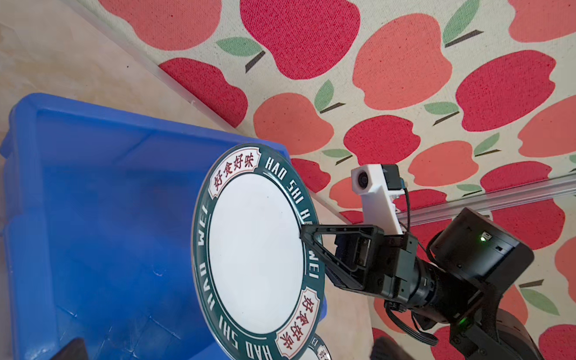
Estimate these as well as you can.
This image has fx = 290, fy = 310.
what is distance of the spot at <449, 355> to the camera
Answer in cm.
Approx. 80.8 centimetres.
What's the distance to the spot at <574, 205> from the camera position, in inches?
Approx. 32.2 inches.
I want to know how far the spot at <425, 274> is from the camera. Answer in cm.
Approx. 34.8 centimetres.
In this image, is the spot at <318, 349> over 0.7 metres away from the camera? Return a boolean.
False
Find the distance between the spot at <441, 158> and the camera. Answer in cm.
Approx. 74.8 centimetres.
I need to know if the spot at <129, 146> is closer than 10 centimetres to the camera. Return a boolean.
False
